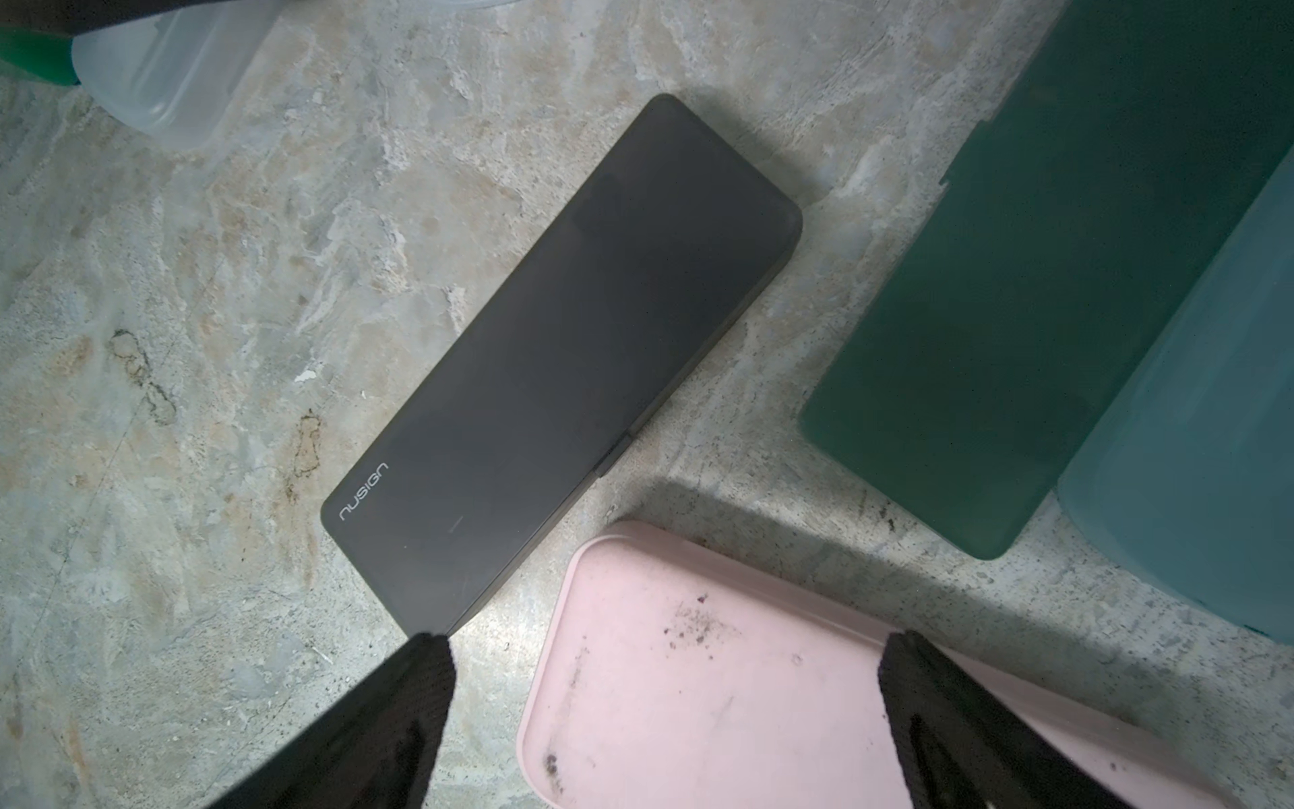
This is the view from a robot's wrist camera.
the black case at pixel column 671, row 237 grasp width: 3 inches
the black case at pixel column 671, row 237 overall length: 8 inches
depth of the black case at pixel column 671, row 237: 6 inches
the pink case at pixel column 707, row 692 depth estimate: 6 inches
